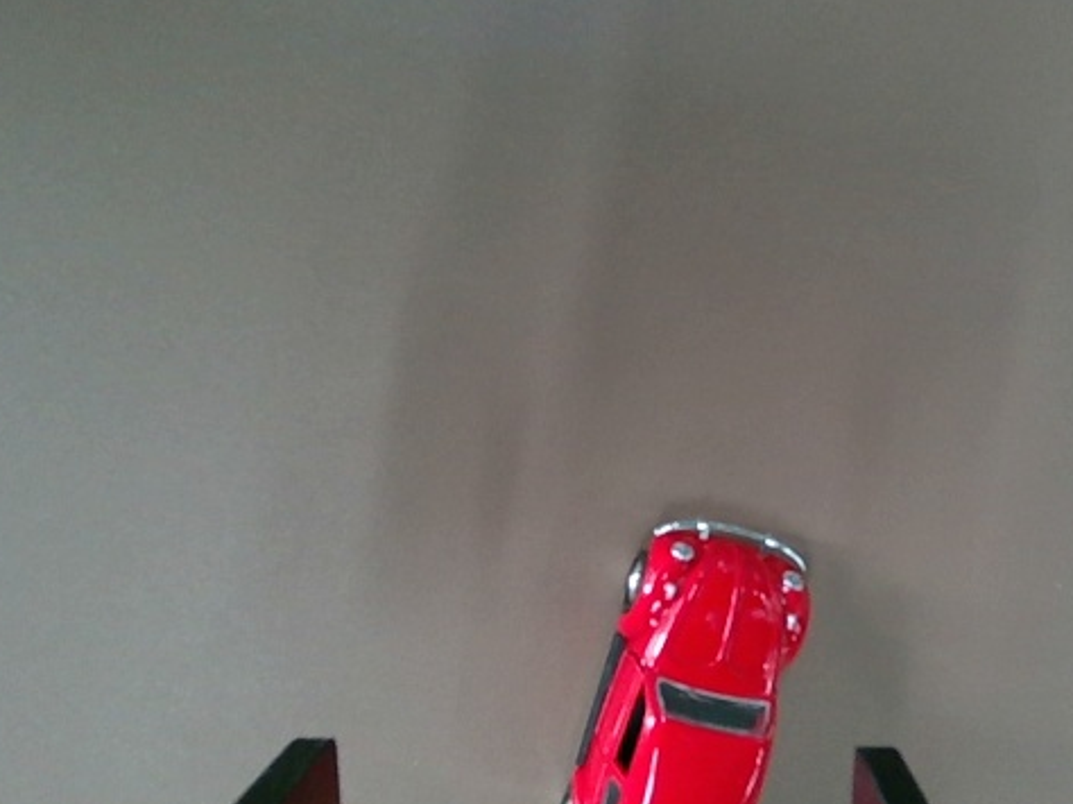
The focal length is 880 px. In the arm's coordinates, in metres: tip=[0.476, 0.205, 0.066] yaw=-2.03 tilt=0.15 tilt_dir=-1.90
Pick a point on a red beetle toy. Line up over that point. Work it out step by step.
Red beetle toy: at (682, 725)
Spot straight below the gripper: (580, 653)
Error right in the picture ≈ 0.021 m
Error up in the picture ≈ -0.008 m
Picture right, in the arm's axes = (cos(yaw), sin(yaw)) = (cos(-2.03), sin(-2.03)) = (-0.443, -0.896)
Picture up, in the arm's axes = (-sin(yaw), cos(yaw)) = (0.896, -0.443)
Move = error right × picture right + error up × picture up = 0.021 × (-0.443, -0.896) + (-0.008) × (0.896, -0.443) = (-0.016, -0.015) m
New position = tip + move = (0.476, 0.205) + (-0.016, -0.015) = (0.460, 0.190) m
Length of the move = √((-0.016)² + (-0.015)²) = 0.022 m
Already lined up (within 0.02 m)? 0.022 ≥ 0.02, so no
